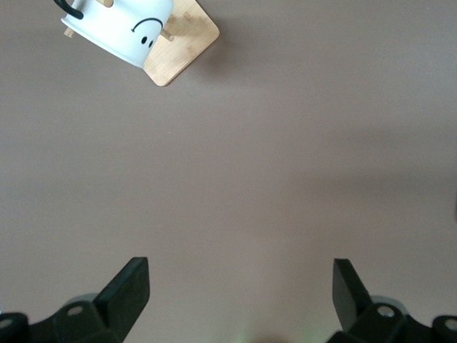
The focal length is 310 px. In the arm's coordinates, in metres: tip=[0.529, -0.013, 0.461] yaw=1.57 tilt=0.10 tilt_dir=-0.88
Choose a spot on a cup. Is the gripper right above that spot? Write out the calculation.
Cup: pixel (126, 28)
Going straight down, the gripper lands at: (274, 152)
Gap right in the picture ≈ -0.142 m
Gap up in the picture ≈ 0.172 m
Picture right, in the arm's axes = (cos(yaw), sin(yaw)) = (cos(1.57), sin(1.57)) = (0.001, 1.000)
Picture up, in the arm's axes = (-sin(yaw), cos(yaw)) = (-1.000, 0.001)
Move = gap right · picture right + gap up · picture up = -0.142 · (0.001, 1.000) + 0.172 · (-1.000, 0.001) = (-0.172, -0.142) m
Goal = tip + move = (0.529, -0.013) + (-0.172, -0.142) = (0.357, -0.155) m
Length of the move = √((-0.172)² + (-0.142)²) = 0.223 m
Lined up (within 0.02 m)? 0.223 ≥ 0.02, so no
